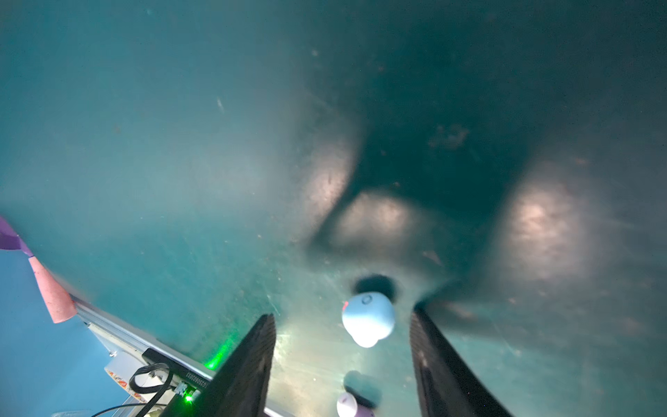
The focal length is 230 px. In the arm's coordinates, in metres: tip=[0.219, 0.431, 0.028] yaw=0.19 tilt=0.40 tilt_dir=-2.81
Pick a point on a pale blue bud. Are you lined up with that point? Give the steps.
Pale blue bud: at (368, 317)
Spot straight below the gripper: (347, 299)
Gap right in the picture ≈ 0.011 m
Gap up in the picture ≈ 0.012 m (measured parallel to the ground, though from here the point appears below the landing spot)
Picture right, in the arm's axes = (cos(yaw), sin(yaw)) = (cos(0.19), sin(0.19)) = (0.982, 0.189)
Picture up, in the arm's axes = (-sin(yaw), cos(yaw)) = (-0.189, 0.982)
Move = gap right * picture right + gap up * picture up = 0.011 * (0.982, 0.189) + 0.012 * (-0.189, 0.982) = (0.009, 0.014) m
Target = tip + move = (0.219, 0.431) + (0.009, 0.014) = (0.228, 0.445) m
Length of the move = sqrt(0.009^2 + 0.014^2) = 0.017 m
Lined up (within 0.02 m)? 0.017 < 0.02, so yes
